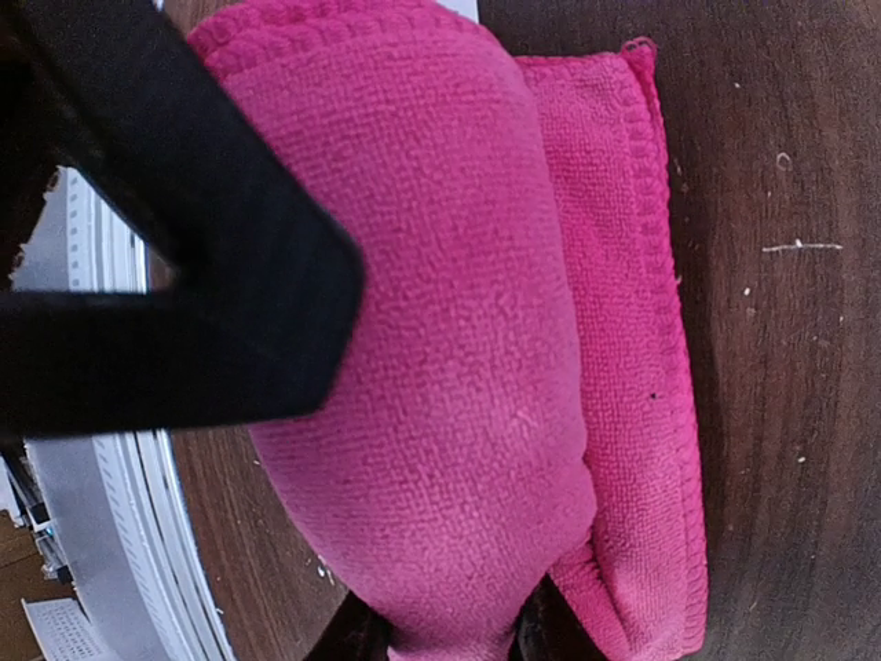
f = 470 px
(1) Distance, please: fingertips to the pink towel at 497,185. (in cm)
Solution: About 8.1 cm
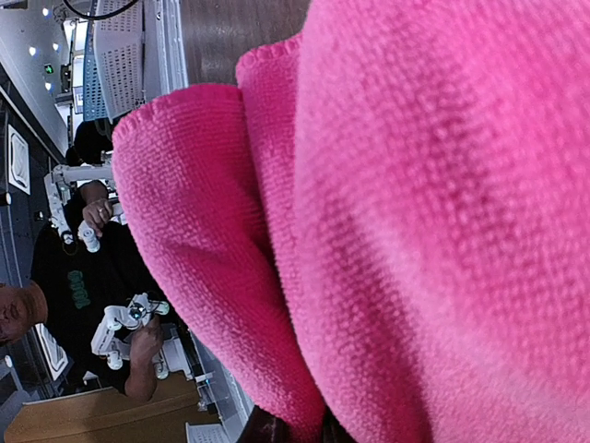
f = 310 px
(2) Distance, please: fingertips to the pink towel at 410,136. (in cm)
Solution: About 8.4 cm
